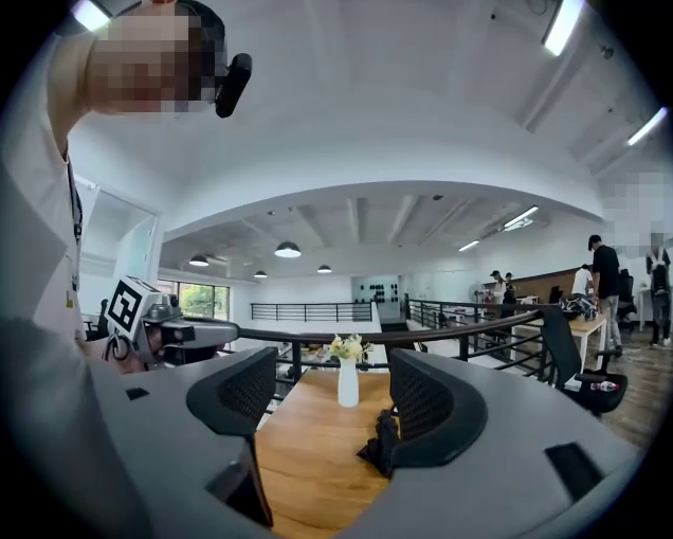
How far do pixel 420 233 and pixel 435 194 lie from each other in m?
5.030

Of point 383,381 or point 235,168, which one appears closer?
point 383,381

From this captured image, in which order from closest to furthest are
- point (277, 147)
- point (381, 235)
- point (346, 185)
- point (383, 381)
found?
point (383, 381), point (346, 185), point (277, 147), point (381, 235)

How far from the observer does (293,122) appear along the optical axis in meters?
1.490

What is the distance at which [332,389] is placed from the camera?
0.763 meters

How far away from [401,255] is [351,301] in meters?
3.015

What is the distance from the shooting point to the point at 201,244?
4.355 metres

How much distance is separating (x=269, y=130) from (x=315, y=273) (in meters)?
5.897

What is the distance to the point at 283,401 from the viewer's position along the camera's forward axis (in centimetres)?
62.6

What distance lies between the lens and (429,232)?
5.453m

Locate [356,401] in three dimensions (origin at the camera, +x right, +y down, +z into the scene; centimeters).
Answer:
(9.2, 61.4, 61.7)

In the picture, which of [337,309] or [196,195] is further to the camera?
[337,309]

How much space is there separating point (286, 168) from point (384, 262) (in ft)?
20.194

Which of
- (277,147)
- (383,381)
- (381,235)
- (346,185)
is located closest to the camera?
(383,381)

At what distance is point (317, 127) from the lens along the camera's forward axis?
142.5 cm

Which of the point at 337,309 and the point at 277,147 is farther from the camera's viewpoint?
the point at 337,309

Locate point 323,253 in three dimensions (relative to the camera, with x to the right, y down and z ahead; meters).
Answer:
(-0.597, -0.715, 7.154)

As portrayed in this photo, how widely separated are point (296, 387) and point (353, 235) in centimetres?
579.2

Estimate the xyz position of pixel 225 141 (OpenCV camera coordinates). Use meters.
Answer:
(-1.603, -1.861, 1.664)

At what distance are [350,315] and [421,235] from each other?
14.897 feet

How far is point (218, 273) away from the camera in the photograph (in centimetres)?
518.9

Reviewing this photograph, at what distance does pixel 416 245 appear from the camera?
6793 millimetres

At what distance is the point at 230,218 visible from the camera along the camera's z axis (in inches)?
62.83
